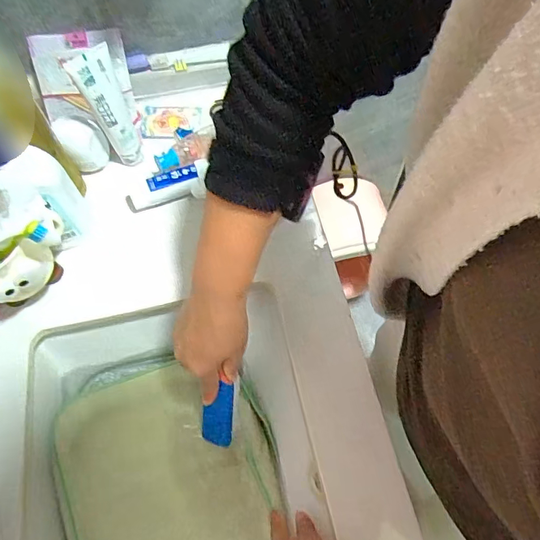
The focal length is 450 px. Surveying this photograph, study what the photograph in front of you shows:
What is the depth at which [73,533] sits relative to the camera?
18.97 inches

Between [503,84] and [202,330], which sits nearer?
[503,84]

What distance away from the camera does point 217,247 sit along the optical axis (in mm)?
386

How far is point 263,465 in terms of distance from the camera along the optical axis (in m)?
0.522

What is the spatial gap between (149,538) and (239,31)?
2.229 feet

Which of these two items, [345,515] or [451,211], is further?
[345,515]

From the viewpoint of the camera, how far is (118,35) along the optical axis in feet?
2.031

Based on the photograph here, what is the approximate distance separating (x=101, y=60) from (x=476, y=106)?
1.551 ft

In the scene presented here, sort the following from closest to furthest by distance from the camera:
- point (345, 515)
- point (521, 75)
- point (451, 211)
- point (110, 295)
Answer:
point (521, 75)
point (451, 211)
point (345, 515)
point (110, 295)

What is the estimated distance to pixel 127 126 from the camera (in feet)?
1.917

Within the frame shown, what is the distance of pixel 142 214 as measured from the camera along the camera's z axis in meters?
0.597

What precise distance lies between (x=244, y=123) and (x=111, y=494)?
429 millimetres

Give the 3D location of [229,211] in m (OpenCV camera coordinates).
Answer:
(-0.033, -0.048, 0.365)

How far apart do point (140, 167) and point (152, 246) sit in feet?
0.417

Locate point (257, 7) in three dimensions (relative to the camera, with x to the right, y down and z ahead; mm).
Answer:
(-8, -176, 299)

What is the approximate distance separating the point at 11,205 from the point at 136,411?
0.884ft

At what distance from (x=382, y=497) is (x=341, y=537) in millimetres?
56

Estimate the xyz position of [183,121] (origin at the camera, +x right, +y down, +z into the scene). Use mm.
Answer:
(-130, -224, 672)

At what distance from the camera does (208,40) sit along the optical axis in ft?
2.179

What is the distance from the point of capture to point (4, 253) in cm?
44.3

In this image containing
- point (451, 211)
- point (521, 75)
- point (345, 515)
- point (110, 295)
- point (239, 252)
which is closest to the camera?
point (521, 75)

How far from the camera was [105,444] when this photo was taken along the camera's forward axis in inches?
20.14

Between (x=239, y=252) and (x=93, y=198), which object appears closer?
(x=239, y=252)
